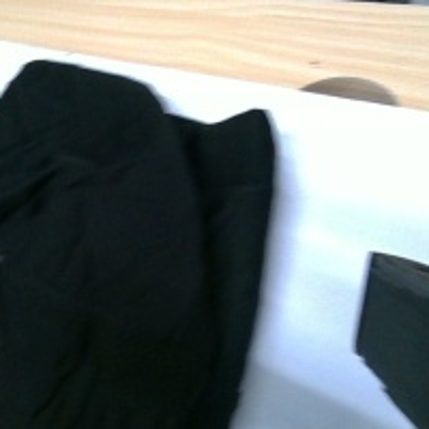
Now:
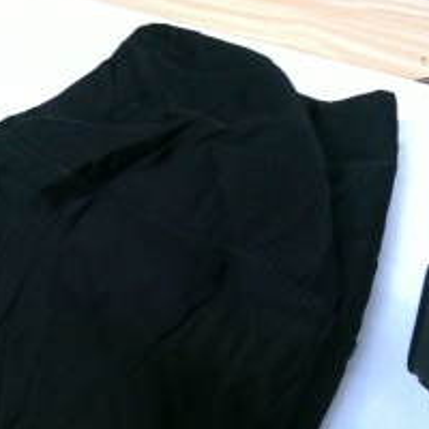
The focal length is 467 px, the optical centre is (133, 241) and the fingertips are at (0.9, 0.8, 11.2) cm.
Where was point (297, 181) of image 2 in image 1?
[164, 222]
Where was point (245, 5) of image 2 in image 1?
[140, 25]
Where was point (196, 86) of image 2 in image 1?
[73, 126]
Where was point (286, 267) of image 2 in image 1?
[150, 324]
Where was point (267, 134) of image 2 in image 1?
[139, 170]
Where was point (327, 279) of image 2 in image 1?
[197, 331]
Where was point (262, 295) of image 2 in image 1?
[126, 360]
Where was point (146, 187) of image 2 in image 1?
[19, 245]
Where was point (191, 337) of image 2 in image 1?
[60, 414]
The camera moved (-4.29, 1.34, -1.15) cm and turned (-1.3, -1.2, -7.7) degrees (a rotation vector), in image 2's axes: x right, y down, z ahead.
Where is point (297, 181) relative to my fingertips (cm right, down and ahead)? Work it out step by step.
Same point in image 1: (164, 222)
Lens distortion: small
Without the rotation = (164, 222) rotated by (1.3, 1.2, 7.7) degrees = (177, 216)
Shift in x = 177 − 297 = -120 px
Pixels from centre = 177 − 133 = 44 px
Depth = (focal length × move right − pixels from centre × move ahead) ÷ shift = (467 × (-4.29) − 44 × (-1.15)) ÷ (-120) = (-2003.43 − (-50.6)) ÷ (-120) = -1952.83 ÷ (-120) = 16.3 cm
Right of the camera = (x − centre x) × depth ÷ focal length = (297 − 133) × 16.3 ÷ 467 = 5.7 cm
Down from the camera = (y − centre y) × depth ÷ focal length = (181 − 241) × 16.3 ÷ 467 = -2.1 cm
From the fingertips = (right, down, depth) − fingertips = (5.7, -2.1, 16.3) − (0.9, 0.8, 11.2) = (4.8, -2.9, 5.1) cm
Between the fingers? no
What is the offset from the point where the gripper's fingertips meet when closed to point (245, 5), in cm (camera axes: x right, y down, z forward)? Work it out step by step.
Same point in image 1: (140, 25)
Lens distortion: small
Without the rotation = (140, 25) rotated by (1.3, 1.2, 7.7) degrees = (180, 15)
Shift in x = 180 − 245 = -65 px
Pixels from centre = 180 − 133 = 47 px
Depth = (focal length × move right − pixels from centre × move ahead) ÷ shift = (467 × (-4.29) − 47 × (-1.15)) ÷ (-65) = (-2003.43 − (-54.05)) ÷ (-65) = -1949.38 ÷ (-65) = 30.0 cm
Right of the camera ≈ 7.3 cm
Down from the camera ≈ -15.3 cm
From the fingertips = (right, down, depth) − fingertips = (7.3, -15.3, 30.0) − (0.9, 0.8, 11.2) = (6.4, -16.1, 18.8) cm
Between the fingers? no
